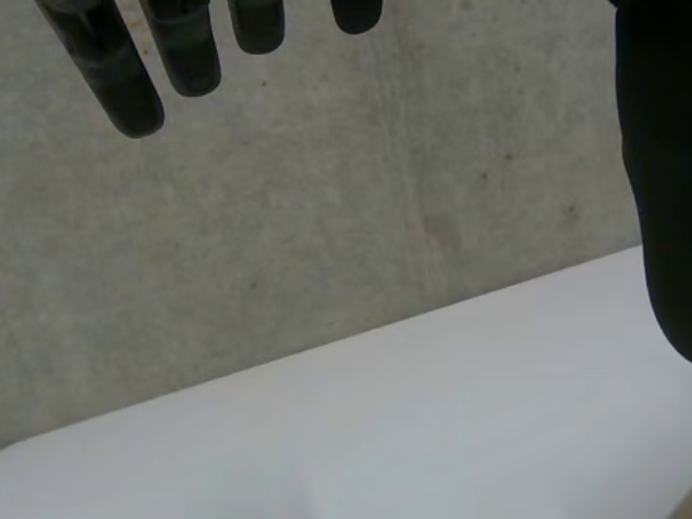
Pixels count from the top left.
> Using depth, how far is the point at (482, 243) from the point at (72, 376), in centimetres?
around 51.8 centimetres
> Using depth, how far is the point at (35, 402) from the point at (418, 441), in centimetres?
around 45.0 centimetres
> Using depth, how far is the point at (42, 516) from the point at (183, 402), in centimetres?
around 18.1 centimetres
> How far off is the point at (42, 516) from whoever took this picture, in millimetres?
around 576 millimetres
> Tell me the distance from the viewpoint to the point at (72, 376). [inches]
around 28.1 inches
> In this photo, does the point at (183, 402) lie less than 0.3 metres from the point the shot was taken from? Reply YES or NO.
NO
